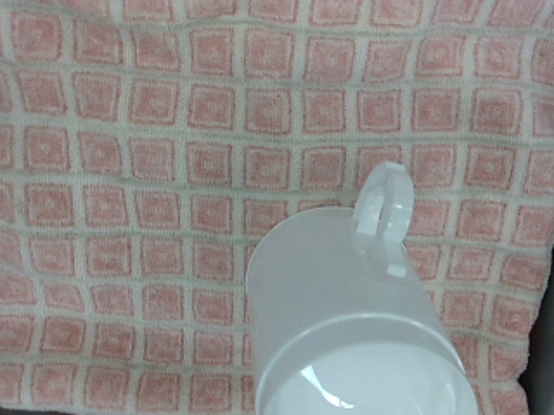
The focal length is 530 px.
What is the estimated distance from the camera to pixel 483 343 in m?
0.23

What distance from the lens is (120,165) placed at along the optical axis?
0.694 feet

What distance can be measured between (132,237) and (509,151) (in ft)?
0.51

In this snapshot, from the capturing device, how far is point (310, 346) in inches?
5.90

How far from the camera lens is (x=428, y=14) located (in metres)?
0.19

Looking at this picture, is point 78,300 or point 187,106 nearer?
point 187,106

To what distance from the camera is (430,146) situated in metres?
0.21

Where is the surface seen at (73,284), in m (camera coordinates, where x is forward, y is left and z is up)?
(0.229, 0.091, -0.034)

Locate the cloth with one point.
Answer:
(156, 173)

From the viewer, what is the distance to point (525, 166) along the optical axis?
208 millimetres

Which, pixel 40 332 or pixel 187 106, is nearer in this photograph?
pixel 187 106

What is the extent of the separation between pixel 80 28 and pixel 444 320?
19.3 centimetres

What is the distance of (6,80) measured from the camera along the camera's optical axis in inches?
8.01

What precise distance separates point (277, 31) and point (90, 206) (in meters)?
0.10

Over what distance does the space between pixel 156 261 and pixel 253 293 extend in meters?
0.05

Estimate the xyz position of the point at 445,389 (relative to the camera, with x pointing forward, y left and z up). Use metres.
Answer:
(0.155, -0.046, -0.053)

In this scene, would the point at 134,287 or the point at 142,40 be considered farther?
the point at 134,287

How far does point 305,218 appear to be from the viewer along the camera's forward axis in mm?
212
